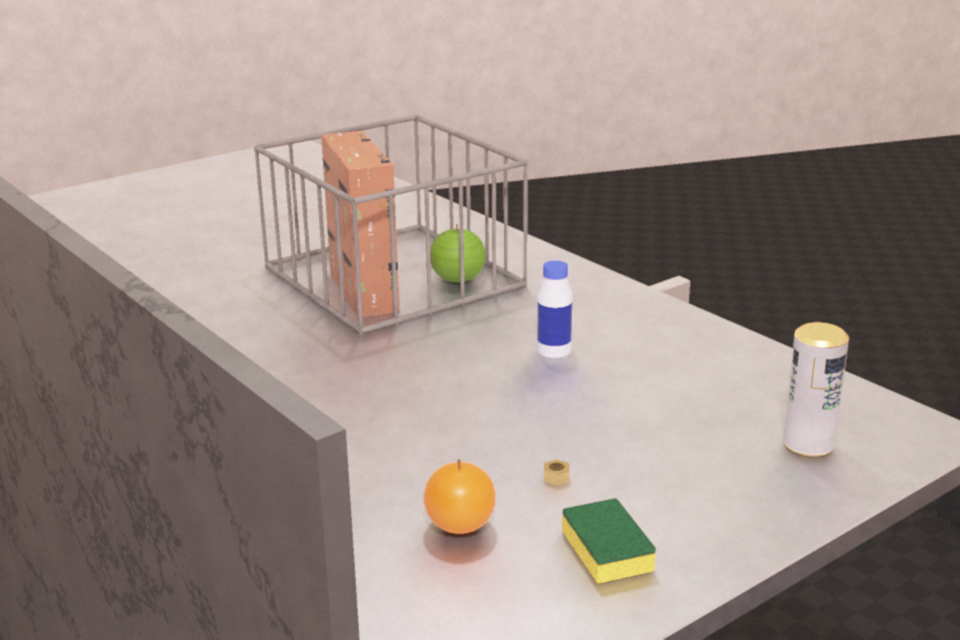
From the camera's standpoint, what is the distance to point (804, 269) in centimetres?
388.2

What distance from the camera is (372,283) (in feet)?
5.190

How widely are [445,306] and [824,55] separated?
12.183 feet

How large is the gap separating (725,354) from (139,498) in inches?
30.09

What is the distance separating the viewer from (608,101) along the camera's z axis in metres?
4.692

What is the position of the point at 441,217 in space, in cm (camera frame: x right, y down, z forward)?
(-6.1, -16.3, 193.9)

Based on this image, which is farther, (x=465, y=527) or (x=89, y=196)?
(x=89, y=196)

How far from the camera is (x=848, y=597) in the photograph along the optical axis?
7.814 feet

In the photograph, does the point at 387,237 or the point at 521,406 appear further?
the point at 387,237

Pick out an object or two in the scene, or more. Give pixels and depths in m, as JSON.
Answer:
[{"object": "box", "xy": [356, 180], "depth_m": 1.518}, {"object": "sponge", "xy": [608, 540], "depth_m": 1.097}]

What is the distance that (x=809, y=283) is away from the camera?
12.403 ft

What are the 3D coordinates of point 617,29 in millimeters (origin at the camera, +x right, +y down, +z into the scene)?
(518, -1094, 4582)

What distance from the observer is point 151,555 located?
3.353 feet

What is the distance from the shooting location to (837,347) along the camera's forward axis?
1.216m

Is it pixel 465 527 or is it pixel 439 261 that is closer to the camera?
pixel 465 527

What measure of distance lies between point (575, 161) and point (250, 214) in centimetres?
292.6

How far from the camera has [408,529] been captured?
3.809 ft

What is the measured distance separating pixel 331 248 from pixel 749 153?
3565 mm
